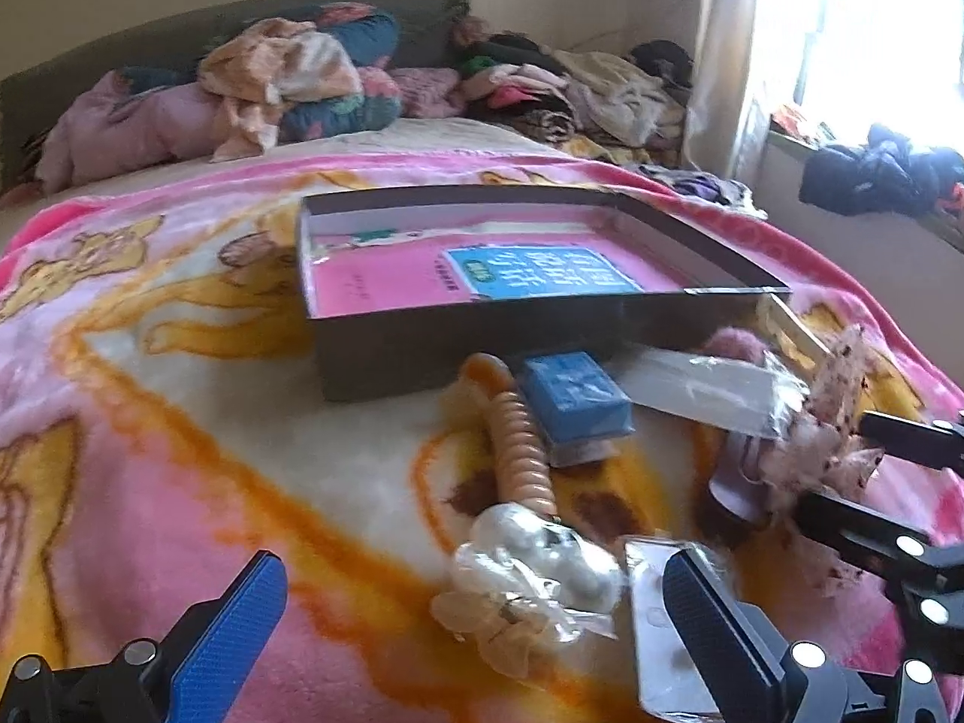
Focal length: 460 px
| sensor-to-pink blanket at pixel (116, 421) distance | 16 cm |
| the small blue box est. width | 4 cm |
| the small blue box z distance from camera | 16 cm |
